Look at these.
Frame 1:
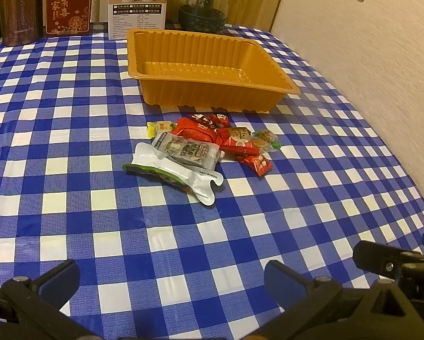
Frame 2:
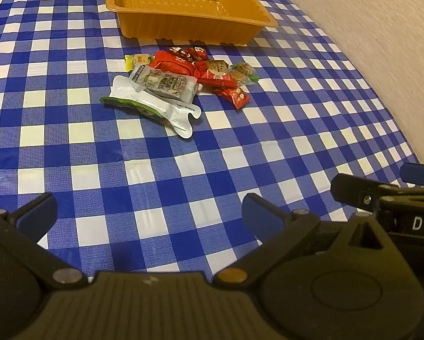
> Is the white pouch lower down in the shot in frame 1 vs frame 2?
yes
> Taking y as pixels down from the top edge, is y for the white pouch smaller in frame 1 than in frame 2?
no
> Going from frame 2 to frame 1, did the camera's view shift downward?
no
